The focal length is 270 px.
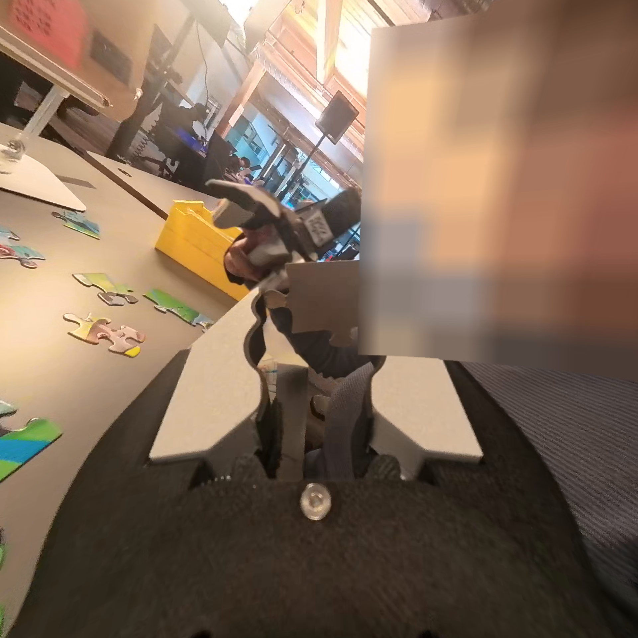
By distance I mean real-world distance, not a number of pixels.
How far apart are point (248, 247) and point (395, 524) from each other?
0.320 m

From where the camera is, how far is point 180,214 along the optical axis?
506 mm

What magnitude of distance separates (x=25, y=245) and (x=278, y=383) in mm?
356

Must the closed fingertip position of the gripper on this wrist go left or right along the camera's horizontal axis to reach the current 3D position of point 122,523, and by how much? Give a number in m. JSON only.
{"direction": "left", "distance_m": 0.037}

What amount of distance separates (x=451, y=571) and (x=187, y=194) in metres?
1.319

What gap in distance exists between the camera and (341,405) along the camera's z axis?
14.91 inches

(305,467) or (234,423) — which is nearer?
(234,423)

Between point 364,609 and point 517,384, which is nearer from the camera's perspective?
point 364,609

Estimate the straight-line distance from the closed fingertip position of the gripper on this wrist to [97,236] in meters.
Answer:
0.457

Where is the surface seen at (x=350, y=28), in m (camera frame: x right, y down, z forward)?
(0.457, -4.235, 3.897)

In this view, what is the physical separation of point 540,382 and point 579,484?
0.090 m

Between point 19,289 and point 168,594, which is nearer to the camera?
point 168,594

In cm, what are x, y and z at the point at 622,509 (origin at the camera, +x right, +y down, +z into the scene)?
(18.3, 11.5, 16.2)

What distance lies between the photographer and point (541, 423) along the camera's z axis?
217 millimetres

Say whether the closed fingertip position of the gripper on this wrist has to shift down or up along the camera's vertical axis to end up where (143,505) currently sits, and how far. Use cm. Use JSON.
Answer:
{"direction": "down", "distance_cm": 5.2}

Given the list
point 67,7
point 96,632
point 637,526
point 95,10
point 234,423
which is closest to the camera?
point 96,632

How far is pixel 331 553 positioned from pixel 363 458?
27.3cm

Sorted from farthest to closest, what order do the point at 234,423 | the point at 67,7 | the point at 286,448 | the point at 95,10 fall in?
the point at 95,10, the point at 67,7, the point at 286,448, the point at 234,423

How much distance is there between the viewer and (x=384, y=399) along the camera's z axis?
0.246ft

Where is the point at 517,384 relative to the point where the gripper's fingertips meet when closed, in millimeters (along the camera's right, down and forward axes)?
(189, 78, 102)

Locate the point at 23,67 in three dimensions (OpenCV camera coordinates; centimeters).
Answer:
(-182.8, -155.8, 165.7)

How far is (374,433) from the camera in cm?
7.3

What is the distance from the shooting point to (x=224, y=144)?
2.316 meters

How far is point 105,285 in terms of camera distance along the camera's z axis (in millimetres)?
344

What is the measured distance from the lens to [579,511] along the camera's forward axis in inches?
6.69

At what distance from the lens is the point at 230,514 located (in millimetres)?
48
